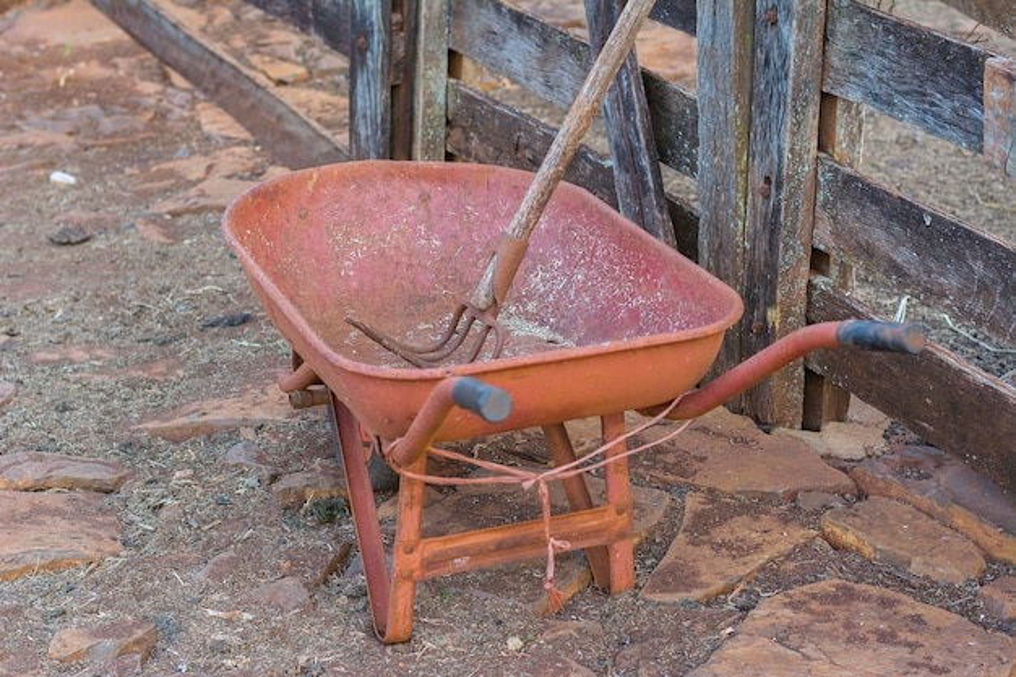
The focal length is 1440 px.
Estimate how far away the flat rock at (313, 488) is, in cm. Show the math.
Edges: (271, 494), (343, 482)
Physical size: about 18.9 cm
Apparent size = sqrt((343 - 271)^2 + (494 - 482)^2) = 73 px
Depth = focal length * physical size / apparent size = 1440 * 18.9 / 73 = 372.8 cm
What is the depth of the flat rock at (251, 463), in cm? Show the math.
Edges: (227, 449), (280, 474)
Physical size: about 16.0 cm
Apparent size = sqrt((280 - 227)^2 + (474 - 449)^2) = 59 px
Depth = focal length * physical size / apparent size = 1440 * 16.0 / 59 = 390.5 cm
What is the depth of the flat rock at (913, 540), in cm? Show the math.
Edges: (826, 513), (986, 568)
Physical size: about 40.3 cm
Apparent size = sqrt((986 - 826)^2 + (568 - 513)^2) = 169 px
Depth = focal length * physical size / apparent size = 1440 * 40.3 / 169 = 343.4 cm
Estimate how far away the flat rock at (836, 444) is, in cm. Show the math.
Edges: (773, 432), (883, 432)
Physical size: about 30.0 cm
Apparent size = 883 - 773 = 110 px
Depth = focal length * physical size / apparent size = 1440 * 30.0 / 110 = 392.7 cm
